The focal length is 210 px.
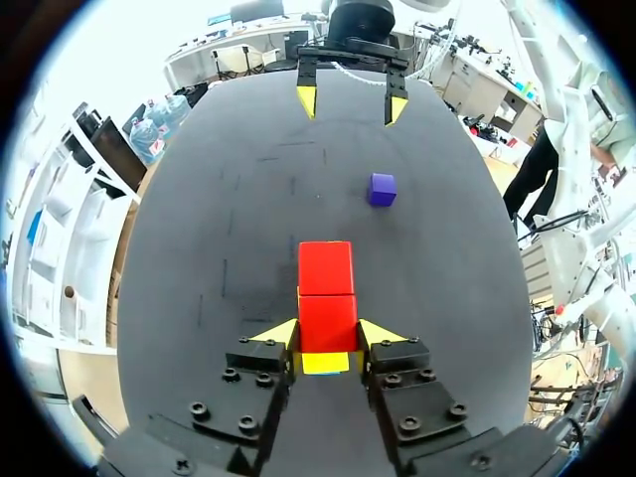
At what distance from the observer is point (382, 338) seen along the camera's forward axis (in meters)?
0.084

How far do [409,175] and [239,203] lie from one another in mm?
256

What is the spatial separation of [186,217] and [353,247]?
0.804 ft

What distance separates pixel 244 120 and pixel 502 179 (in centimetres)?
206.9

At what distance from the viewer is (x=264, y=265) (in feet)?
0.774

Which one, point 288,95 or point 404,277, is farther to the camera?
point 288,95

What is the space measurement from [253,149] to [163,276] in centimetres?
24.5

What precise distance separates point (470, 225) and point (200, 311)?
1.293 ft

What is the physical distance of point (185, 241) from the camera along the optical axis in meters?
0.244

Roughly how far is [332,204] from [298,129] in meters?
0.173

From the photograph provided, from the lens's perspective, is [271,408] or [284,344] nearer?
[271,408]

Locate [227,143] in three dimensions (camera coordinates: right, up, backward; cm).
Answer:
(-18.3, 18.2, -31.9)

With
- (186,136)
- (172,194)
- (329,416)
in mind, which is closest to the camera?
(329,416)

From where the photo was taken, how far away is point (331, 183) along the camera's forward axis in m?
0.284

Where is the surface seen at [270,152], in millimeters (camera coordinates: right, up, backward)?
(-92, 147, -308)

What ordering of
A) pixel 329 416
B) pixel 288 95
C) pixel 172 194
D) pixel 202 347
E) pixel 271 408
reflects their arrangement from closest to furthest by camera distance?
pixel 271 408, pixel 329 416, pixel 202 347, pixel 172 194, pixel 288 95

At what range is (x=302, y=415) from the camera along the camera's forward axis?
0.557 ft

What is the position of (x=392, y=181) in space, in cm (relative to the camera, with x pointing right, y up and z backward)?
(8.3, 7.9, -25.2)

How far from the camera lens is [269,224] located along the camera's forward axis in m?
0.257

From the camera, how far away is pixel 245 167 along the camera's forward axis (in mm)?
295

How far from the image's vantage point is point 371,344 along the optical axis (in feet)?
0.259

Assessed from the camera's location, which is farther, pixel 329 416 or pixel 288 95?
pixel 288 95

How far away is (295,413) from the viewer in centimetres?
17.0
